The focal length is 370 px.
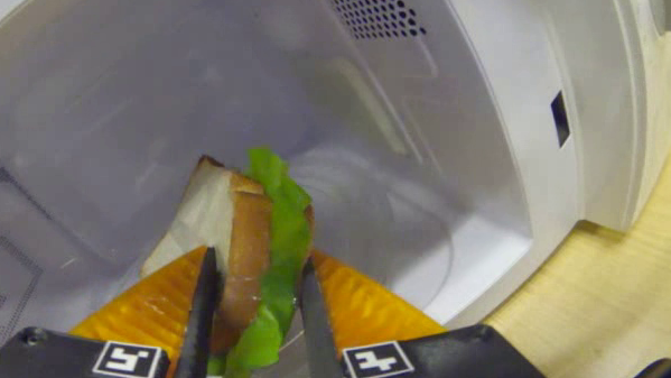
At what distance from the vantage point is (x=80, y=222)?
0.30 m

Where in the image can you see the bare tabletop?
(630,284)

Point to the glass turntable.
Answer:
(389, 228)

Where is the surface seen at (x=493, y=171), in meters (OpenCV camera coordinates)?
(0.062, -0.004, 0.130)

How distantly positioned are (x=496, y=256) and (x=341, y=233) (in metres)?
0.10

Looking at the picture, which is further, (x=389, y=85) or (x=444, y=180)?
(x=444, y=180)

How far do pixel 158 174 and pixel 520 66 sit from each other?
0.35m

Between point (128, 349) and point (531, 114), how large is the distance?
0.445ft

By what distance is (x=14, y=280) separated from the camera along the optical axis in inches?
7.91

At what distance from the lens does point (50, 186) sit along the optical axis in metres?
0.27

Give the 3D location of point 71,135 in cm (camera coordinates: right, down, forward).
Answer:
(-25.1, -4.7, 27.0)

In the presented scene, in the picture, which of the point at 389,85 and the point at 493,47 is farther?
the point at 389,85

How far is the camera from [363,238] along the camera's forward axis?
215mm

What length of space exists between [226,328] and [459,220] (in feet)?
0.42

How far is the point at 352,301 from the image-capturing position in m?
0.11

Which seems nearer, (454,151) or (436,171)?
(454,151)

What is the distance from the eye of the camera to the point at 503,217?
152 millimetres

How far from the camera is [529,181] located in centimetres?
12.0

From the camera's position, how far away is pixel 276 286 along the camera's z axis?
0.12 m
